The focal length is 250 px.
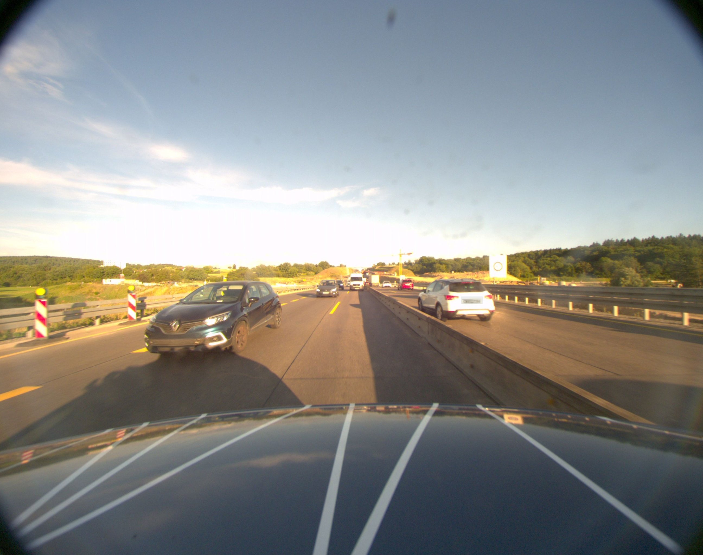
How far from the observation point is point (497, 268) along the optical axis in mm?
18381

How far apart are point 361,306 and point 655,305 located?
485 inches

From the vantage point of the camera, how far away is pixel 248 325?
20.5ft

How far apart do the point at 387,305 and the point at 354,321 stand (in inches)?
165

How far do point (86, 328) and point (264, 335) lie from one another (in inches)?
332

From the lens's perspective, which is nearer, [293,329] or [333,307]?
[293,329]

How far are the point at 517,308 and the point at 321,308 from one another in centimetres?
1004

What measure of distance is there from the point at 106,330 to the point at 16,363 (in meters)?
3.52

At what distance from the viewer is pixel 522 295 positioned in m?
14.7

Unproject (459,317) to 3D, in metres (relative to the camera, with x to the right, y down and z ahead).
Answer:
(2.92, 1.02, 6.78)

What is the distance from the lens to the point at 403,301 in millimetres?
19146

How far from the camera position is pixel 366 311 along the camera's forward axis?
13351mm

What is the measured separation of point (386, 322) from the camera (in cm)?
998

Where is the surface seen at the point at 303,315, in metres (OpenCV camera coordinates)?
(-2.31, 1.66, 11.51)

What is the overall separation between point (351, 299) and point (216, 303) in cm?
1358

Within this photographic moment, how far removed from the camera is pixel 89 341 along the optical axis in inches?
290

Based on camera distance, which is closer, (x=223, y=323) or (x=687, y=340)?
(x=223, y=323)

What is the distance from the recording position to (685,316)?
730 centimetres

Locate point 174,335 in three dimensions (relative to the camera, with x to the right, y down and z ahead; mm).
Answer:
(-3296, 1022, 4555)

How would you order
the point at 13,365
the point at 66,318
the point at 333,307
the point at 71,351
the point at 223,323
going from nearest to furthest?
the point at 223,323
the point at 13,365
the point at 71,351
the point at 66,318
the point at 333,307

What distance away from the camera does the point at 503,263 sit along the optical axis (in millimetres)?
18410

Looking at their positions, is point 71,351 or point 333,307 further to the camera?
point 333,307

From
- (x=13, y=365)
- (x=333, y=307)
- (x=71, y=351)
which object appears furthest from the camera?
(x=333, y=307)
